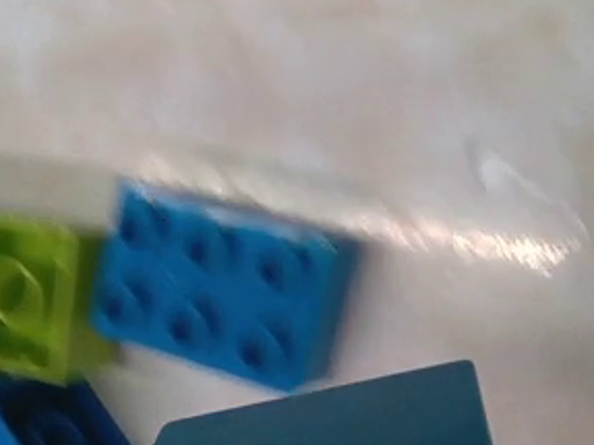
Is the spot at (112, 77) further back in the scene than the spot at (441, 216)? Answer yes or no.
Yes
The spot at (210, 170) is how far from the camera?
18.4 centimeters
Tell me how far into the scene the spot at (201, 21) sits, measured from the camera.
18.6 centimeters
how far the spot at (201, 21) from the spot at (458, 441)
13.7 centimeters
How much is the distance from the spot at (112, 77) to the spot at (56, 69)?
1.6 centimeters
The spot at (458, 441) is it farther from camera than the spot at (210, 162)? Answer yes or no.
No
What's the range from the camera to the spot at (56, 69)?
20.1 centimeters
